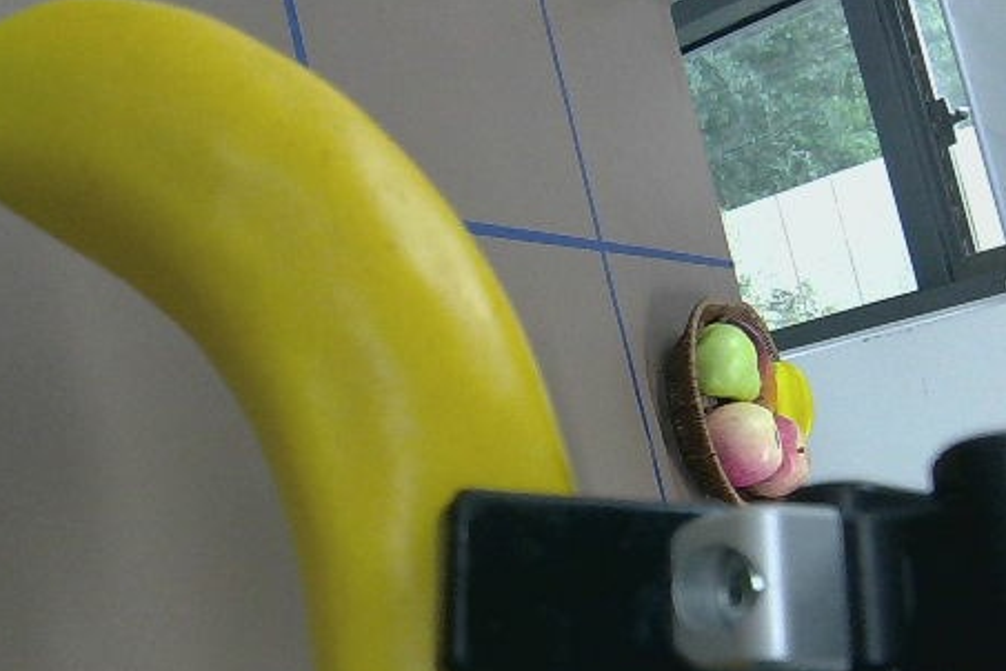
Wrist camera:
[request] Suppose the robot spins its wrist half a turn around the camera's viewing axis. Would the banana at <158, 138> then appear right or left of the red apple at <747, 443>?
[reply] right
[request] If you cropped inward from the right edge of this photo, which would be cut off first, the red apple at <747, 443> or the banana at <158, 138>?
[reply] the red apple
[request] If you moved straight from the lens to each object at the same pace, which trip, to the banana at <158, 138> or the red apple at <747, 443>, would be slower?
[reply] the red apple
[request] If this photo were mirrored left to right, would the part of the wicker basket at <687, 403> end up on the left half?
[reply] yes
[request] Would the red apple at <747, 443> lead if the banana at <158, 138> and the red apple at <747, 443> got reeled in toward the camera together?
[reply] no
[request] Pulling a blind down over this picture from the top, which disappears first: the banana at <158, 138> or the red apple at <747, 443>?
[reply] the banana
